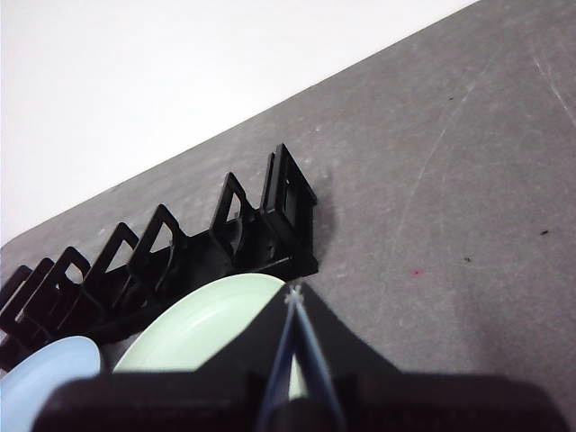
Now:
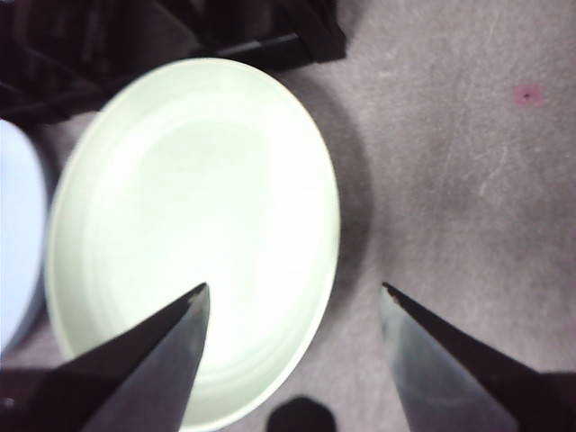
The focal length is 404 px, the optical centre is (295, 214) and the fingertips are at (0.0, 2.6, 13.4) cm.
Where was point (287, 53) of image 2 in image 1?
[283, 269]
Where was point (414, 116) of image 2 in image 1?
[358, 292]
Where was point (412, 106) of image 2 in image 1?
[356, 288]
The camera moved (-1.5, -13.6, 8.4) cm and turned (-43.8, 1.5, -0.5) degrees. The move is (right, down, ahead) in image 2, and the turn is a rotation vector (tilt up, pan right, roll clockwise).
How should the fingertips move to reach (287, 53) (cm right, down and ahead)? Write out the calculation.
Same point in image 1: (283, 269)
Lens distortion: small
With the camera's turn undone = (283, 269) rotated by (43.8, -1.5, 0.5) degrees = (269, -80)
Disparity in y = -80 - 53 = -133 px
Pixels from centre = -80 - 214 = -294 px
Depth = (focal length × move down - pixels from centre × move ahead) / disparity = (404 × (-13.6) - (-294) × 8.4) / (-133) = (-5494.4 - (-2469.6)) / (-133) = -3024.8 / (-133) = 22.7 cm
Right of the camera = (x - centre x) × depth / focal length = (287 - 295) × 22.7 / 404 = -0.4 cm
Down from the camera = (y - centre y) × depth / focal length = (53 - 214) × 22.7 / 404 = -9.0 cm
From the fingertips = (right, down, depth) - fingertips = (-0.4, -9.0, 22.7) - (0.0, 2.6, 13.4) = (-0.4, -11.6, 9.3) cm
Between the fingers? no
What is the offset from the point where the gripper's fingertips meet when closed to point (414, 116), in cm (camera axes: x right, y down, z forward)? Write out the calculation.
Same point in image 1: (358, 292)
Lens distortion: small
With the camera's turn undone = (358, 292) rotated by (43.8, -1.5, 0.5) degrees = (357, -46)
Disparity in y = -46 - 116 = -162 px
Pixels from centre = -46 - 214 = -260 px
Depth = (focal length × move down - pixels from centre × move ahead) / disparity = (404 × (-13.6) - (-260) × 8.4) / (-162) = (-5494.4 - (-2184)) / (-162) = -3310.4 / (-162) = 20.4 cm
Right of the camera = (x - centre x) × depth / focal length = (414 - 295) × 20.4 / 404 = 6.0 cm
Down from the camera = (y - centre y) × depth / focal length = (116 - 214) × 20.4 / 404 = -4.9 cm
From the fingertips = (right, down, depth) - fingertips = (6.0, -4.9, 20.4) - (0.0, 2.6, 13.4) = (6.0, -7.5, 7.0) cm
Between the fingers? no
